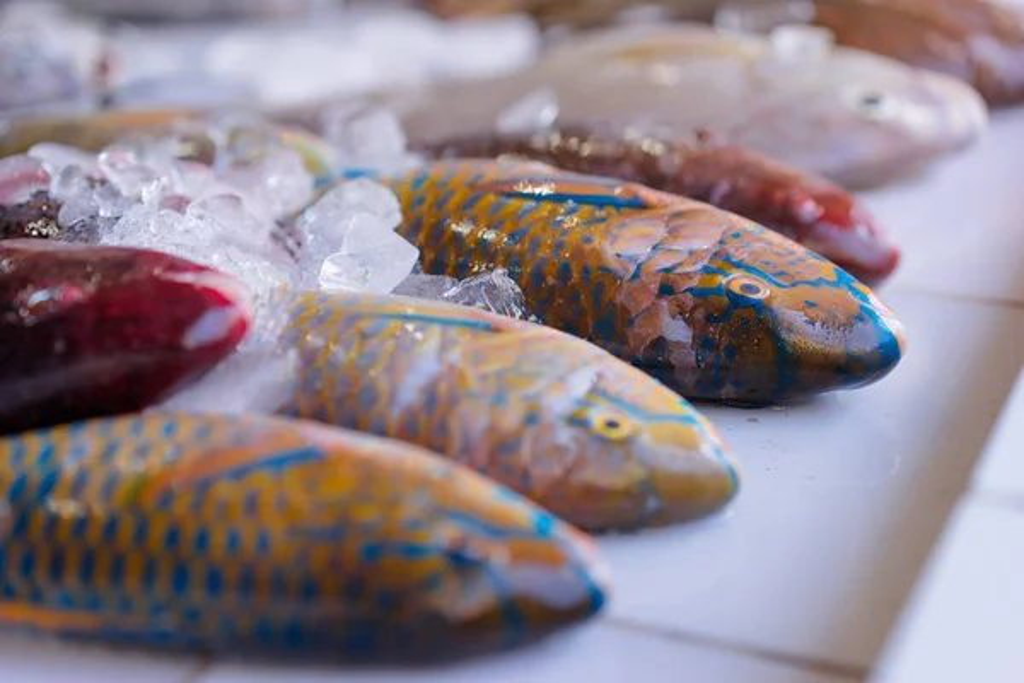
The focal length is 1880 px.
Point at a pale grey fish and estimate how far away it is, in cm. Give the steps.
Location: (727, 96)
Endpoints: (379, 96), (983, 111)
Span in the image = sqrt((983 - 379)^2 + (111 - 96)^2) = 604 px
Physical span: about 30.8 cm
Depth = focal length * physical span / span in the image = 1880 * 30.8 / 604 = 95.9 cm
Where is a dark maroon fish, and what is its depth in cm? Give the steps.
Location: (709, 185)
Endpoints: (418, 147), (896, 250)
Span in the image = sqrt((896 - 418)^2 + (250 - 147)^2) = 489 px
Physical span: about 20.4 cm
Depth = focal length * physical span / span in the image = 1880 * 20.4 / 489 = 78.4 cm
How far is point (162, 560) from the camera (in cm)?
51.6
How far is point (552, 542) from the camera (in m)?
0.51
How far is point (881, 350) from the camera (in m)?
0.64
